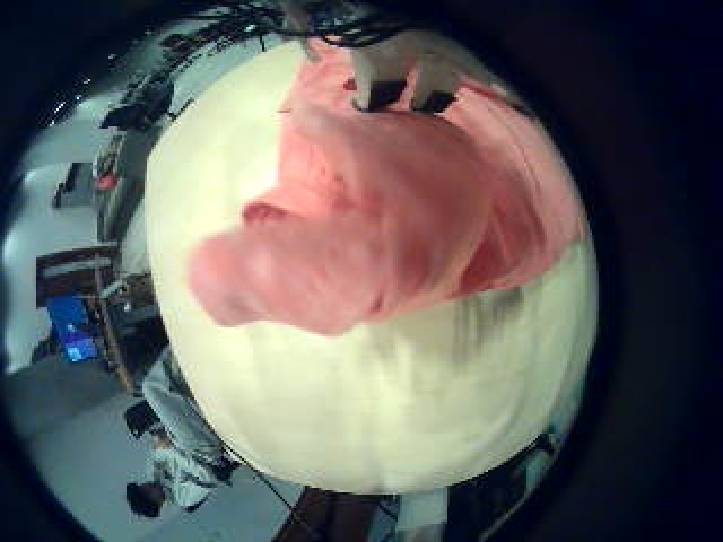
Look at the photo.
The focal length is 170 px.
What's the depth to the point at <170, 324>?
25.3 cm.
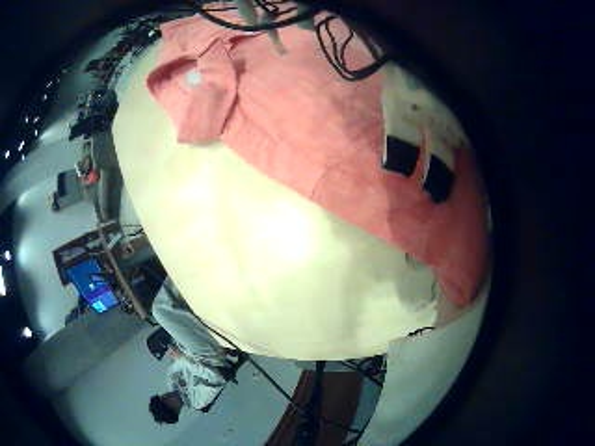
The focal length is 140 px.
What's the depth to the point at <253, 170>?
11.1 cm.
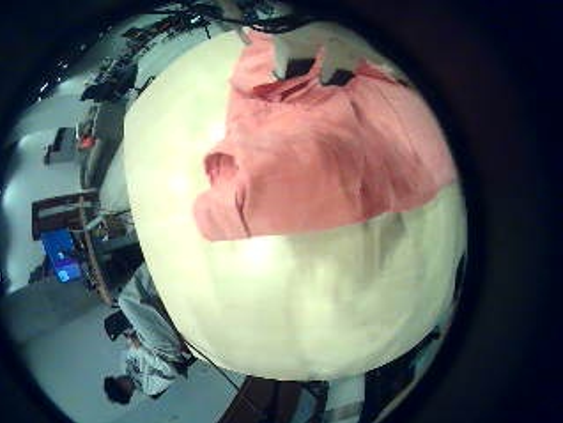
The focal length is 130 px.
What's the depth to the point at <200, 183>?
14.4 cm.
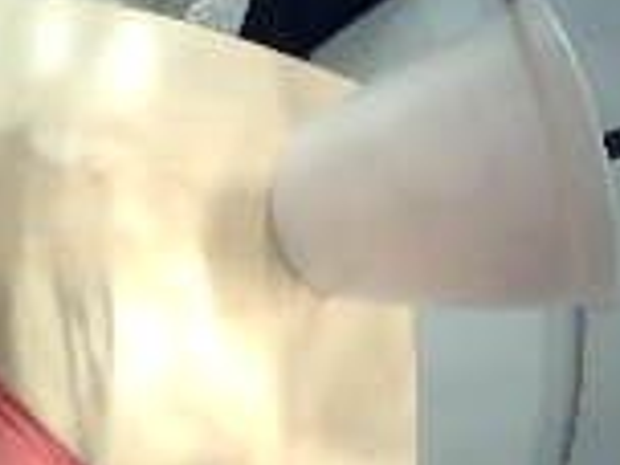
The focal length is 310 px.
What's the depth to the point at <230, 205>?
21.8 cm.
